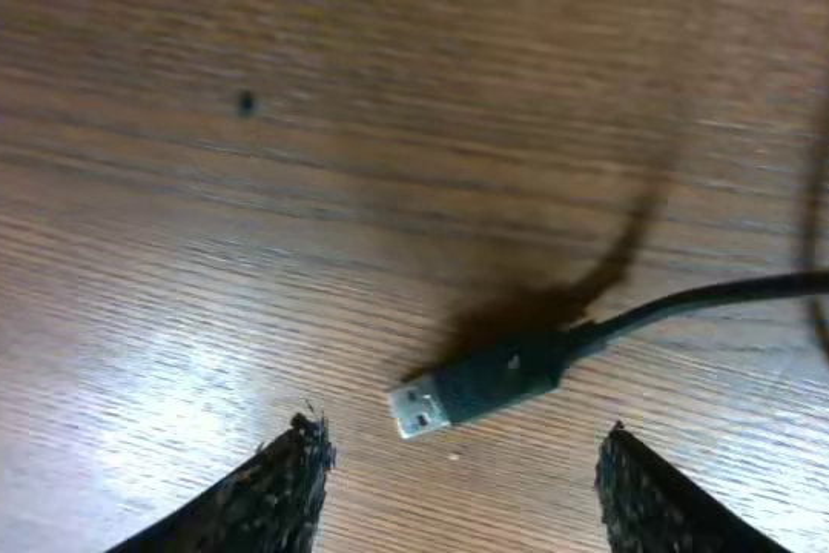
[INFO] end effector lateral offset to the small connector located at [510, 370]: Right: 0.009 meters
[INFO] fingertips to the small connector located at [510, 370] along approach axis: 0.016 meters
